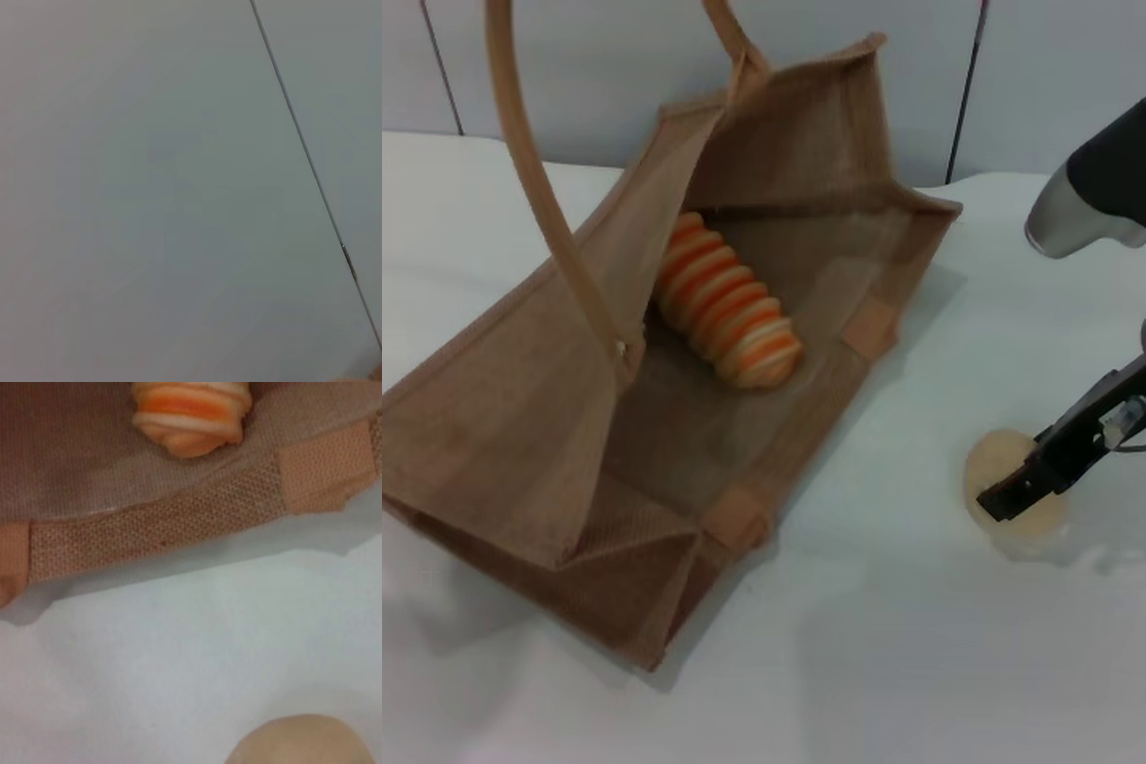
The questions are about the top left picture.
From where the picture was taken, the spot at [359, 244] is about 51.4 centimetres away.
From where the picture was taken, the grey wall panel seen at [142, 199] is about 34.8 centimetres away.
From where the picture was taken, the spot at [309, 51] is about 42.3 centimetres away.
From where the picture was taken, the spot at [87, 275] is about 33.1 centimetres away.
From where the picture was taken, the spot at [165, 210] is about 36.1 centimetres away.
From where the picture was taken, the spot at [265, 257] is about 43.2 centimetres away.
